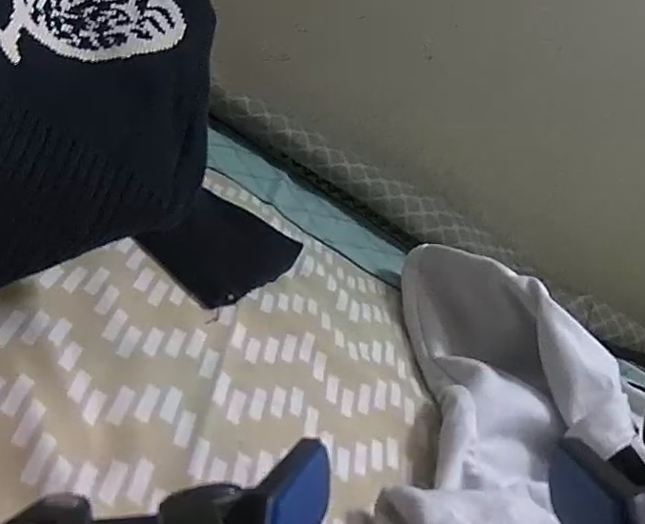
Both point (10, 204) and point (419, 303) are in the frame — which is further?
point (419, 303)

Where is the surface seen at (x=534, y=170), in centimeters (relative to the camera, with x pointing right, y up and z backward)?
(14.5, 6.5, -47.4)

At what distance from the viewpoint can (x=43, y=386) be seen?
0.186m

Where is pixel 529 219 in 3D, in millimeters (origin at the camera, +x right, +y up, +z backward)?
(146, 31, -490)

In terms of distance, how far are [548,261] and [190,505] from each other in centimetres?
45.0

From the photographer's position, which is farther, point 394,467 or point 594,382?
point 594,382

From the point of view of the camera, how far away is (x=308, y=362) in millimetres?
274

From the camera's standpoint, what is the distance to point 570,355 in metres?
0.303

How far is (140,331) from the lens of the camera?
0.231 meters

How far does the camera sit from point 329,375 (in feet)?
0.896

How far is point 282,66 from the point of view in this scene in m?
0.440

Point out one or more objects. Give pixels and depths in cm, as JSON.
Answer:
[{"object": "shirt", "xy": [491, 398], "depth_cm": 28.3}, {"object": "bed", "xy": [52, 379], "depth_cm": 19.1}]

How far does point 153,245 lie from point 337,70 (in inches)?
8.52

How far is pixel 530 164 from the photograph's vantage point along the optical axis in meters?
0.471

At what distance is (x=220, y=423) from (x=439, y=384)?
4.70 inches

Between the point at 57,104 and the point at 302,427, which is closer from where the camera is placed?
the point at 57,104

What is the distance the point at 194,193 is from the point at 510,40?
0.301 metres

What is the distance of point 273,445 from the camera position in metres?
0.224
